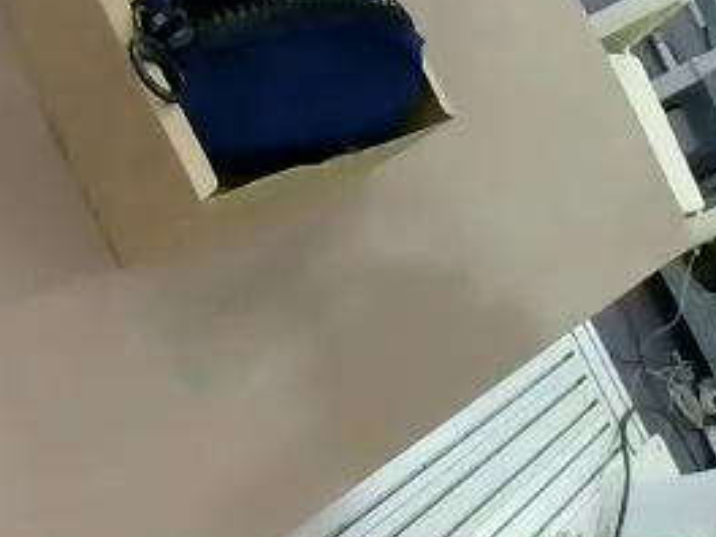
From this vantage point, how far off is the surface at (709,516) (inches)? Close to 35.2 inches.
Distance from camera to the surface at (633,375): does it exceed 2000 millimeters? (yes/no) Yes.
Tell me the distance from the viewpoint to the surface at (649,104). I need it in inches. The surface at (649,104) sits about 67.0 inches away.
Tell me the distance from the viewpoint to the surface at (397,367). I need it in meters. Maybe 0.672 meters.
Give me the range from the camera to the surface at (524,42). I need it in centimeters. Somewhere near 95.9 centimeters.
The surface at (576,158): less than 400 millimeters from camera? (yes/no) No.
